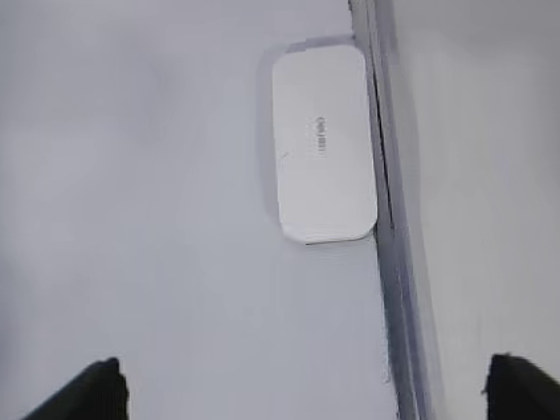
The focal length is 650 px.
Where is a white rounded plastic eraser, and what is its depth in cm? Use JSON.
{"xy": [322, 113], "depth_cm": 41.7}
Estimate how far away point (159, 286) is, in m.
0.44
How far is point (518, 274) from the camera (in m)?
0.41
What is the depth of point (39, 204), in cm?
46.0
